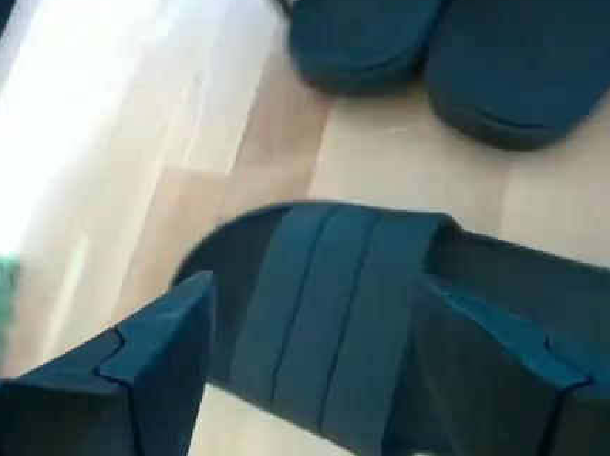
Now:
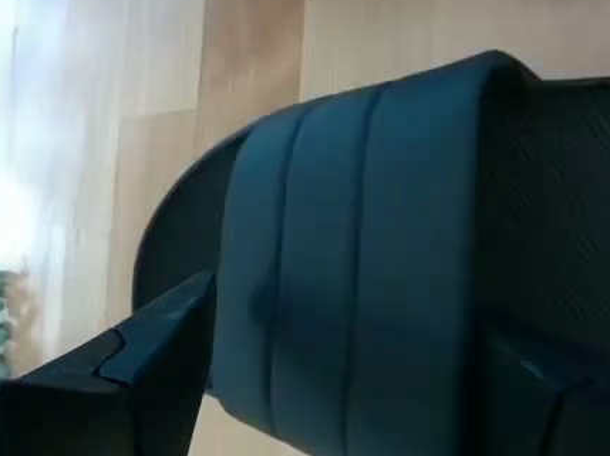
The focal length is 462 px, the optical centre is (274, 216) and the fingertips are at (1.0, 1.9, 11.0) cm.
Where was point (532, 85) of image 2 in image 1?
[458, 232]
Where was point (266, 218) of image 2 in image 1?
[292, 273]
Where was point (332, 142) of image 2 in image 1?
[343, 239]
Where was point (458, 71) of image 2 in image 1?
[423, 221]
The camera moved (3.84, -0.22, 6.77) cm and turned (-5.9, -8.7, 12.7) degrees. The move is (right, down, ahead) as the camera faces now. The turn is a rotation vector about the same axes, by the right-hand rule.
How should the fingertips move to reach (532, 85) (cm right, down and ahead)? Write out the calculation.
In image 1: (458, 232)
Lens distortion: small
With the camera's turn undone = (458, 232) rotated by (5.9, 8.7, -12.7) degrees = (540, 132)
Disparity in y = 132 - 85 = 47 px
Pixels from centre = 132 - 216 = -84 px
Depth = (focal length · move down - pixels from centre · move ahead) / disparity = (462 · (-0.22) - (-84) · 6.77) / 47 = (-101.64 - (-568.68)) / 47 = 467.04 / 47 = 9.9 cm
Right of the camera = (x - centre x) · depth / focal length = (532 - 274) · 9.9 / 462 = 5.5 cm
Down from the camera = (y - centre y) · depth / focal length = (85 - 216) · 9.9 / 462 = -2.8 cm
Offset = (right, down, depth) - fingertips = (5.5, -2.8, 9.9) - (1.0, 1.9, 11.0) = (4.5, -4.7, -1.1) cm
If I closed now, would that point be between the fingertips? no
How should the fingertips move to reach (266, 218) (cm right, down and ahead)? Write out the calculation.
In image 1: (292, 273)
Lens distortion: small
With the camera's turn undone = (292, 273) rotated by (5.9, 8.7, -12.7) degrees = (369, 213)
Disparity in x = 369 - 266 = 103 px
Pixels from centre = 369 - 274 = 95 px
Depth = (focal length · move right - pixels from centre · move ahead) / disparity = (462 · 3.84 - 95 · 6.77) / 103 = (1774.08 - 643.15) / 103 = 1130.93 / 103 = 11.0 cm
Right of the camera = (x - centre x) · depth / focal length = (266 - 274) · 11.0 / 462 = -0.2 cm
Down from the camera = (y - centre y) · depth / focal length = (218 - 216) · 11.0 / 462 = 0.0 cm
Offset = (right, down, depth) - fingertips = (-0.2, 0.0, 11.0) - (1.0, 1.9, 11.0) = (-1.2, -1.9, 0.0) cm
If I closed now, would that point be between the fingertips? maybe
